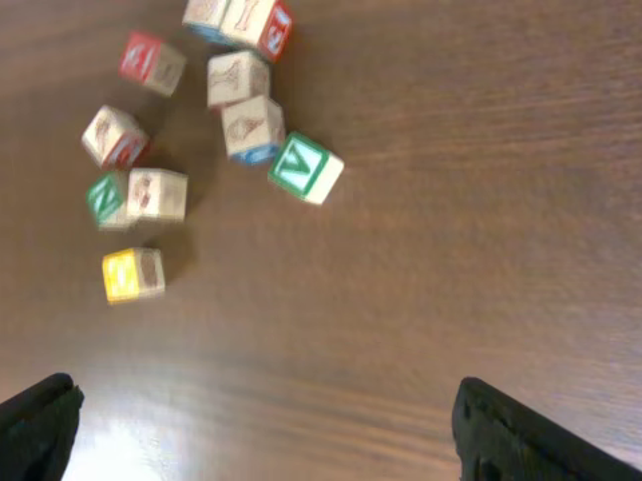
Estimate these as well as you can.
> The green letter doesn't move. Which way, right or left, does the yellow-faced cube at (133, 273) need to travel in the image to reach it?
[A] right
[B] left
[A]
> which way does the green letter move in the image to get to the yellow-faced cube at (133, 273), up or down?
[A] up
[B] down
[B]
